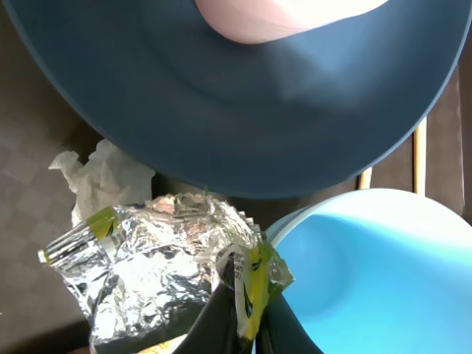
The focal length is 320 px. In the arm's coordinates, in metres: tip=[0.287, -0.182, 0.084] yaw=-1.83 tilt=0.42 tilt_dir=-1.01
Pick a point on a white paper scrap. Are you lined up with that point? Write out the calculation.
White paper scrap: pixel (108, 177)
Going straight down, the gripper lands at: (195, 213)
Error right in the image ≈ -0.041 m
Error up in the image ≈ 0.026 m
Image right, in the arm's axes = (cos(yaw), sin(yaw)) = (cos(-1.83), sin(-1.83)) = (-0.256, -0.967)
Image up, in the arm's axes = (-sin(yaw), cos(yaw)) = (0.967, -0.256)
Move = error right × image right + error up × image up = -0.041 × (-0.256, -0.967) + 0.026 × (0.967, -0.256) = (0.036, 0.033) m
Goal = tip + move = (0.287, -0.182) + (0.036, 0.033) = (0.323, -0.149) m
Distance to move = √(0.036² + 0.033²) = 0.049 m
Lined up (within 0.02 m)? 0.049 ≥ 0.02, so no
